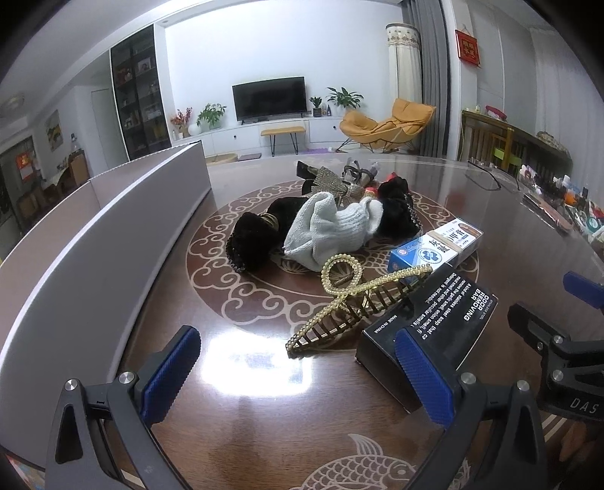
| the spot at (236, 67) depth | 203.9 centimeters |
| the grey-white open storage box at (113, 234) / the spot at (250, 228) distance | 12.8 centimeters |
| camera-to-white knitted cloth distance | 20.0 centimeters |
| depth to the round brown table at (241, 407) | 12.4 centimeters |
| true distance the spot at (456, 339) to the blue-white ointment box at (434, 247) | 10.6 centimeters |
